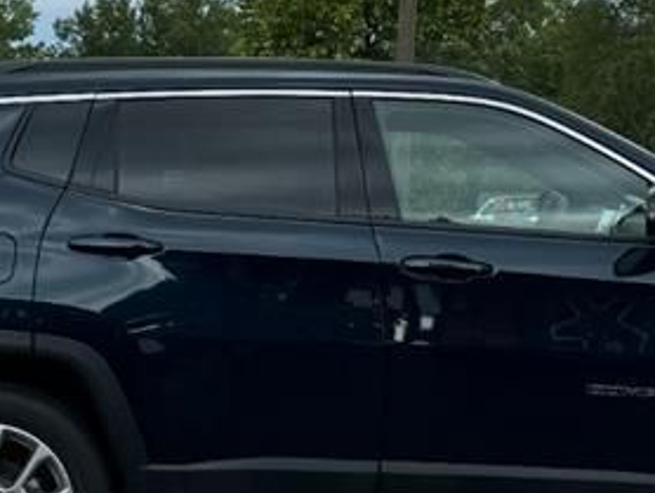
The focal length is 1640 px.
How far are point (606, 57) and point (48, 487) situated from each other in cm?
5643

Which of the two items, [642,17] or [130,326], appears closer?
[130,326]

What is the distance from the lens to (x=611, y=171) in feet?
17.3

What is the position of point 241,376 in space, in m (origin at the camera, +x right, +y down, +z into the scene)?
(-0.26, 0.40, 5.13)

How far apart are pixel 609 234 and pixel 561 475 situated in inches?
30.3

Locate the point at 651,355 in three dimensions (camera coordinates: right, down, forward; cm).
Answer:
(101, 34, 510)

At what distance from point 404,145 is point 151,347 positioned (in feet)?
3.45

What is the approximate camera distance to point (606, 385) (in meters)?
5.11

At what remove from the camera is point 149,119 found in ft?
17.7

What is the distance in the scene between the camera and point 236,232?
205 inches

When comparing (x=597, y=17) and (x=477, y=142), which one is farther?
(x=597, y=17)

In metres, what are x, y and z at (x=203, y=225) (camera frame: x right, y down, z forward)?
(-0.39, -0.07, 5.22)

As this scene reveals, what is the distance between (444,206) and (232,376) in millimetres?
862

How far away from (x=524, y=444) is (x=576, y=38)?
2274 inches

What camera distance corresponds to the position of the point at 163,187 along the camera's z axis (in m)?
5.31

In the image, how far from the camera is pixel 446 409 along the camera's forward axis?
5.12m

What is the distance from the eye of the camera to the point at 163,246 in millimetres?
5170

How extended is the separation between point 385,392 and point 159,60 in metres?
1.47

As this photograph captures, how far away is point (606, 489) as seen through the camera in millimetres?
5141

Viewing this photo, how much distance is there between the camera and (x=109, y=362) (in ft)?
16.9

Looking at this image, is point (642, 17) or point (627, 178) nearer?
point (627, 178)
